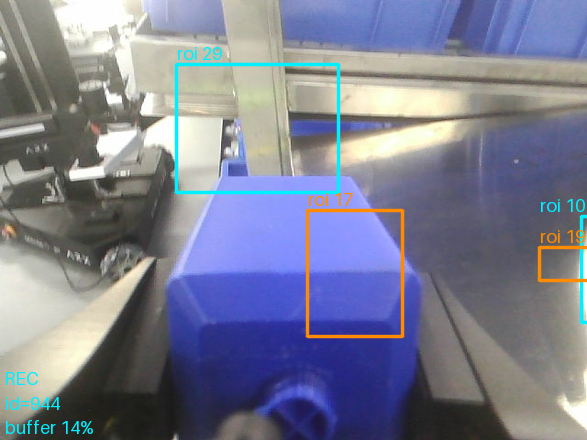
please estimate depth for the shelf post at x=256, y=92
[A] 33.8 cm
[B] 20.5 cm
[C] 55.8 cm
C
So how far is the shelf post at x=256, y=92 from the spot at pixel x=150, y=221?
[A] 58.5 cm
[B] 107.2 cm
B
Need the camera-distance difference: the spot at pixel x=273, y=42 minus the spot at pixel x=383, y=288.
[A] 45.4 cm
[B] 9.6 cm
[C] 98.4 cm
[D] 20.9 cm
A
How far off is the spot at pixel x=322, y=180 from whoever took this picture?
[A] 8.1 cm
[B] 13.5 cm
B
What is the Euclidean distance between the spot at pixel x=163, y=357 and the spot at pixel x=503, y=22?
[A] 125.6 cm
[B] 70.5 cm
B
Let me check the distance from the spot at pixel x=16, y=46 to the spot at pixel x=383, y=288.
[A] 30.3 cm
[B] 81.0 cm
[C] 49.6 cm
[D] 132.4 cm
D
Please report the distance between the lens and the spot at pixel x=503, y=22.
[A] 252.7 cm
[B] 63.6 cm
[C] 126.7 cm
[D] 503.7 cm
B
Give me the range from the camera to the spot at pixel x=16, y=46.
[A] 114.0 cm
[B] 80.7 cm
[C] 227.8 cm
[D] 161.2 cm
A
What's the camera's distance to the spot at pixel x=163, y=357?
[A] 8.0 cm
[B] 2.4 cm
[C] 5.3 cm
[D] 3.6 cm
A
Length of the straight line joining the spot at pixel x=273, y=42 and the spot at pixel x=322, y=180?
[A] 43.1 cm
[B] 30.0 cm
A
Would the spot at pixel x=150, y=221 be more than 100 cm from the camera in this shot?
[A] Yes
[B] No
A
